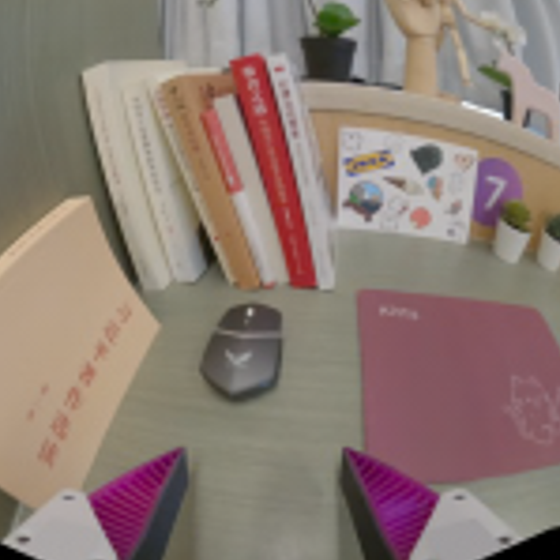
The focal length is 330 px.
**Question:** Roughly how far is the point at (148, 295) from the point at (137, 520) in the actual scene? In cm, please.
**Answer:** 30.9

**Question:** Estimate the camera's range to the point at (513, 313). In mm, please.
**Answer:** 326

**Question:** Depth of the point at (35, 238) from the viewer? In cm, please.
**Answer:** 18.2

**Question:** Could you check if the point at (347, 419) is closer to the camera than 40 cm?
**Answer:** yes

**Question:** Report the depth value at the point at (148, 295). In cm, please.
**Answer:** 36.4

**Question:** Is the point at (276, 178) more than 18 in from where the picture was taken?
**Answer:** no

